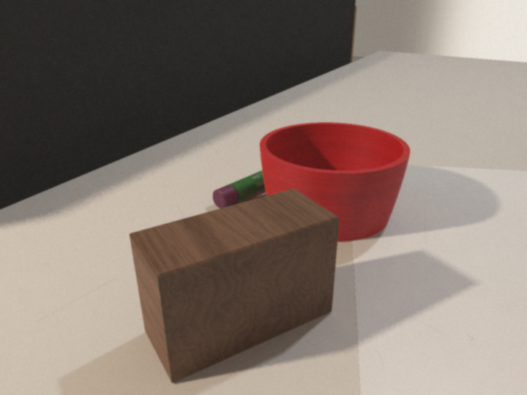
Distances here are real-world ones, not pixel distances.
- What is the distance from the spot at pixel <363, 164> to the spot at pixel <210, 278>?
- 21.6 cm.
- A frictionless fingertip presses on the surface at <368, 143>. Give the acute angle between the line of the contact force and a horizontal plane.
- 6°.
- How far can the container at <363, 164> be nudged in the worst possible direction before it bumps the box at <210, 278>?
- 3.7 cm.
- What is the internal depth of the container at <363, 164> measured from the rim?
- 5.0 cm.
